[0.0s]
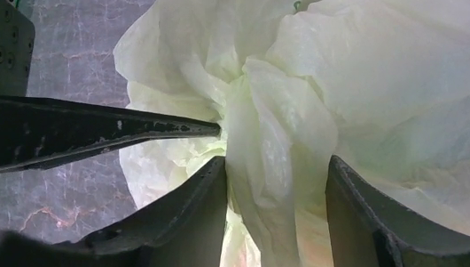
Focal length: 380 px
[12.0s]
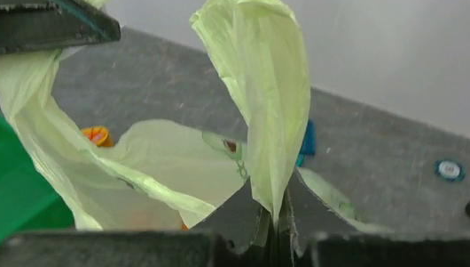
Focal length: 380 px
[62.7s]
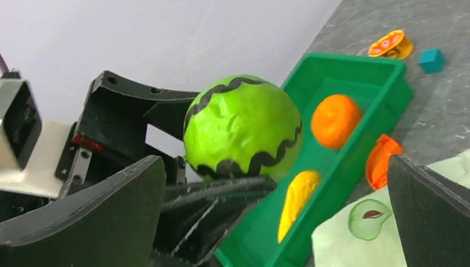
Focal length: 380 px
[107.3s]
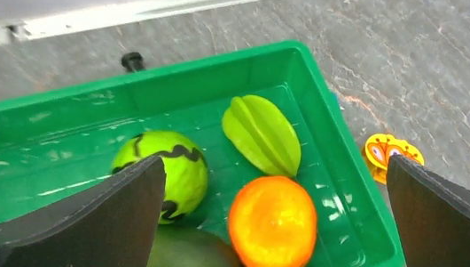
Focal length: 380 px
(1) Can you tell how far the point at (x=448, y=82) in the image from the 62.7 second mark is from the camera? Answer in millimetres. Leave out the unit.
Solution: 493
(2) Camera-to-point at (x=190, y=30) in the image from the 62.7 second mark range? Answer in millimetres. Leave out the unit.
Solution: 816
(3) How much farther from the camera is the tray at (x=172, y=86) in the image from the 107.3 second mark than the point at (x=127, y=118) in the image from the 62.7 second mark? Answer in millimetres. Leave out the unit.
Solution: 91
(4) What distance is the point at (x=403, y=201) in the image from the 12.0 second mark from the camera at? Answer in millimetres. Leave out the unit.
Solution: 457
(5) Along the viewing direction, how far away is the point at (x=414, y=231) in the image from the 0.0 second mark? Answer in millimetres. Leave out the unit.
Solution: 72
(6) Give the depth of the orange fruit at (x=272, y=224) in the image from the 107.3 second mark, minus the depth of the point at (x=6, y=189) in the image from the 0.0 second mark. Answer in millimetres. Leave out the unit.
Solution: -121
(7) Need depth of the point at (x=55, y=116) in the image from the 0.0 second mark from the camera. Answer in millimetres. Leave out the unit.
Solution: 115
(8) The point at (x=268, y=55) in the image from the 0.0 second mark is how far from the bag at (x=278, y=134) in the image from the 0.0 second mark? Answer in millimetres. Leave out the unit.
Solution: 33
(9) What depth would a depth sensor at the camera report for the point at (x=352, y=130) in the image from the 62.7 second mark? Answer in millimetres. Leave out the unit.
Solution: 528
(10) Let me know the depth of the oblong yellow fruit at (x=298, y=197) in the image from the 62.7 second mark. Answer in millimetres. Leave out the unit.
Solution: 525
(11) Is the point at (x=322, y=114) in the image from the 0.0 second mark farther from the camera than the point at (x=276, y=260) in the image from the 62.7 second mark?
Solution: no
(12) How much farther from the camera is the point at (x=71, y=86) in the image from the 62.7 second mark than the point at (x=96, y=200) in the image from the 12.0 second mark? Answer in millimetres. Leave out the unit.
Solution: 491
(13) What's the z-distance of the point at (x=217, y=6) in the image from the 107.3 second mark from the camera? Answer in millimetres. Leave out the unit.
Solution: 499
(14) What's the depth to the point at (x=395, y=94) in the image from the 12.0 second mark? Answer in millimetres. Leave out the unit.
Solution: 561
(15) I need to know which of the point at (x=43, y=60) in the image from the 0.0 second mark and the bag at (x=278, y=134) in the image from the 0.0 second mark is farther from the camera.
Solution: point at (x=43, y=60) in the image from the 0.0 second mark
